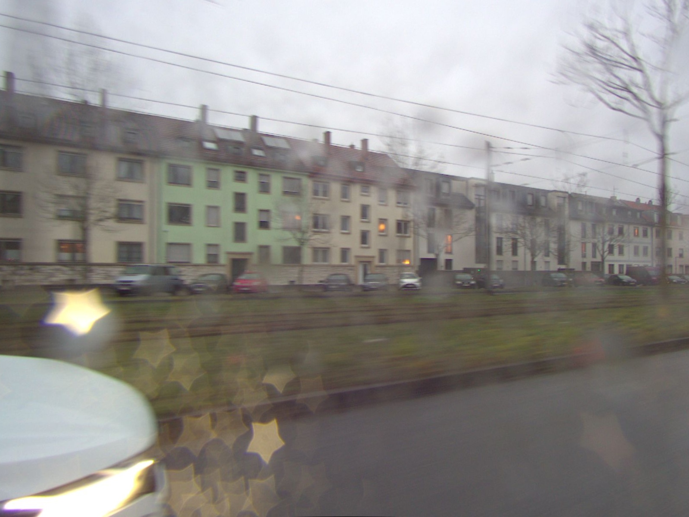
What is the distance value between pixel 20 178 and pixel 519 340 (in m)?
34.9

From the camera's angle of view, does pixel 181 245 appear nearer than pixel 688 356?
No

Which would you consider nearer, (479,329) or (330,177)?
(479,329)

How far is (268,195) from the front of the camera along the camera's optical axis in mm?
38854

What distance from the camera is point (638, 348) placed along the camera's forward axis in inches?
292

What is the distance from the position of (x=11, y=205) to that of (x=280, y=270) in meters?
20.9

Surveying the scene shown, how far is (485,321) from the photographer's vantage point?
9.59 meters

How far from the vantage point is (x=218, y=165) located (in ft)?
120

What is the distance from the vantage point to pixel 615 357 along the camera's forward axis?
6929mm

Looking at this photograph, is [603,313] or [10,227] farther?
[10,227]

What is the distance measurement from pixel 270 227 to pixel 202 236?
613 centimetres

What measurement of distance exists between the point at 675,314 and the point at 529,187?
1987 inches

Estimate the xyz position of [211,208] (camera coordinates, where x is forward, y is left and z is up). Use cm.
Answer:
(3645, 1138, 410)

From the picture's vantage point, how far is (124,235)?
108 ft

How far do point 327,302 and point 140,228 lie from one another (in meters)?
24.0

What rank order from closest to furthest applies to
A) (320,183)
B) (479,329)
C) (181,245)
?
(479,329) < (181,245) < (320,183)

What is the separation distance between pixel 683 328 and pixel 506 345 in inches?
197

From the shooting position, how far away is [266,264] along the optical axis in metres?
38.7

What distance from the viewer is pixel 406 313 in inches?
465

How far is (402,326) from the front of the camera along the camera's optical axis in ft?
30.2

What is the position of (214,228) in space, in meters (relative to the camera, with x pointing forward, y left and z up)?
(36.37, 11.13, 2.45)

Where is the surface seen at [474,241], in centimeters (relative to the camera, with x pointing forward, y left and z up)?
(5241, -1606, 198)

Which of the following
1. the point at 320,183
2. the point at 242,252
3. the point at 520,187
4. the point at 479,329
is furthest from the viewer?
the point at 520,187
